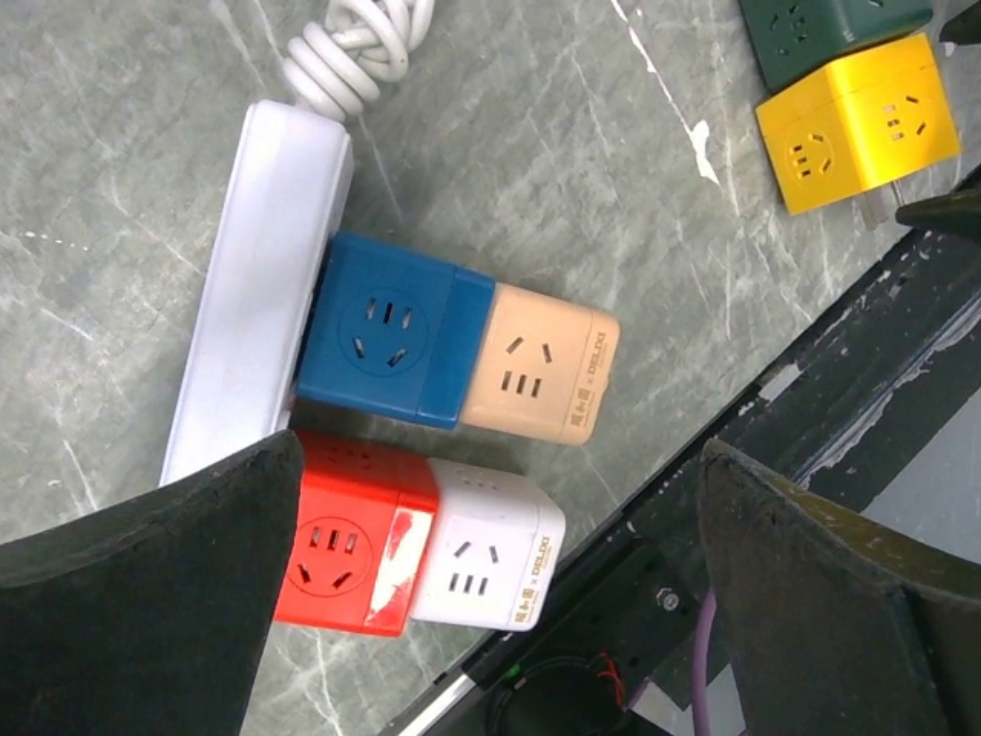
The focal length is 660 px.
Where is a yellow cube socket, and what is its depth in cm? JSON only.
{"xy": [856, 126], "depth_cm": 28.9}
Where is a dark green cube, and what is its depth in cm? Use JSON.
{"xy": [807, 31], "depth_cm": 29.3}
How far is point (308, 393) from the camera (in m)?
0.229
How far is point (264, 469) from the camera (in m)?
0.126
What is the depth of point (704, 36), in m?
0.323
